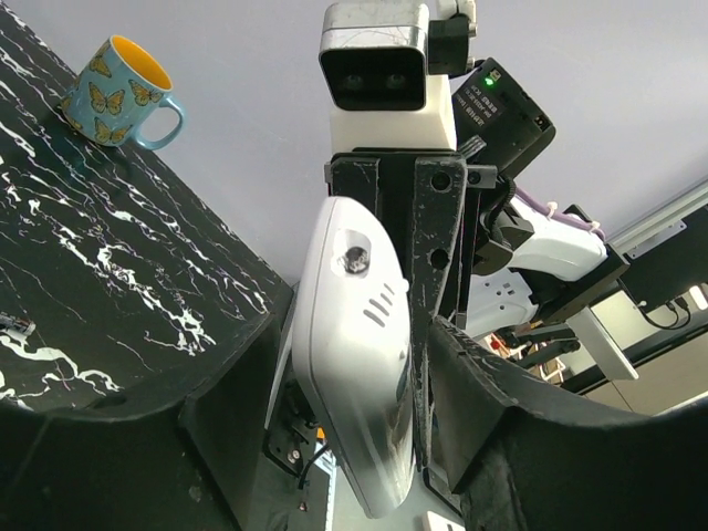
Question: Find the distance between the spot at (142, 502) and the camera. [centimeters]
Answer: 6.1

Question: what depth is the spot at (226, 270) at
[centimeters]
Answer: 63.4

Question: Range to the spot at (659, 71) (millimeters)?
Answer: 662

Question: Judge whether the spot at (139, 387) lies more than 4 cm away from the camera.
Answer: yes

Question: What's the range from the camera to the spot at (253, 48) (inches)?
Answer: 26.1

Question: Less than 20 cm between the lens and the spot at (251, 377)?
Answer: yes

